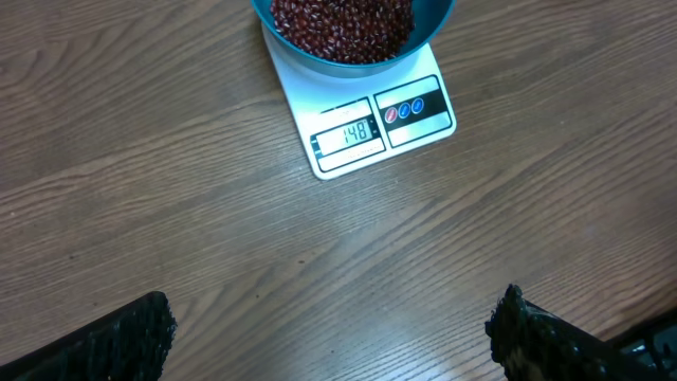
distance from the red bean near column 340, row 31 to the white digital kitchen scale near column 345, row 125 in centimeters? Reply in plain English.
Straight-line distance, the red bean near column 340, row 31 to the white digital kitchen scale near column 345, row 125: 8.4 cm.

